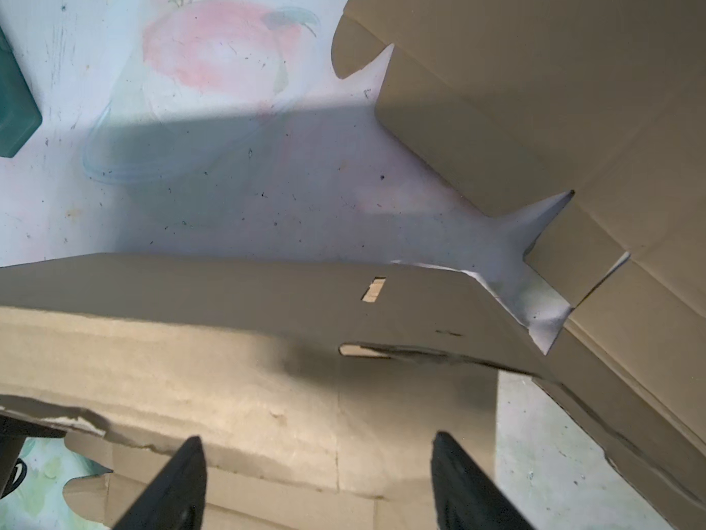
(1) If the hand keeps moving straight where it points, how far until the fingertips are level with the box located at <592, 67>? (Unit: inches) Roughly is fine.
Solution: The box located at <592, 67> is 7 inches ahead.
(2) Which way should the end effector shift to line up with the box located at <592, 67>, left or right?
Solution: I'd say right.
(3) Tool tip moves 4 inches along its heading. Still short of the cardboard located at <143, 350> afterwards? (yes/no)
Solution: No.
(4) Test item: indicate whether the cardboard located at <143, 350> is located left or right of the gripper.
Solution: Left, as far as I can tell.
